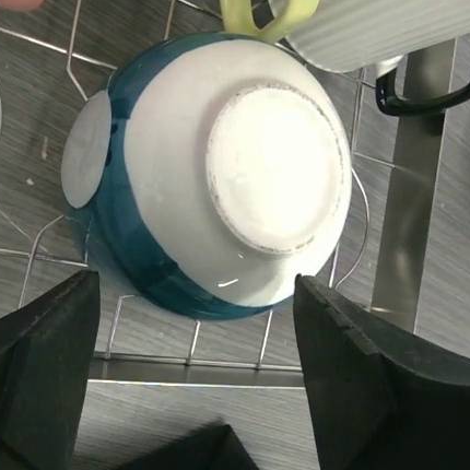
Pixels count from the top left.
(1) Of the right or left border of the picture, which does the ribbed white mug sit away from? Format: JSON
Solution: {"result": "left"}
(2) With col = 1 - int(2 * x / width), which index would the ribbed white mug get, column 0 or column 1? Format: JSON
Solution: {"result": "column 0"}
